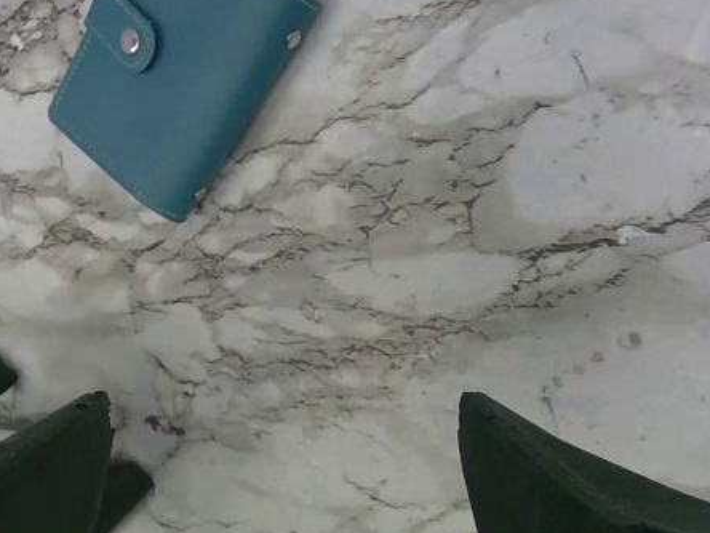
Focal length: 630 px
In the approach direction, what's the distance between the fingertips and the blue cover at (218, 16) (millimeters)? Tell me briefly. Approx. 151 mm.
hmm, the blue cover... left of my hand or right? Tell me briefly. Going by the photo, left.
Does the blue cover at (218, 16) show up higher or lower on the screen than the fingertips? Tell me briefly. The blue cover at (218, 16) is higher in the 2D image.
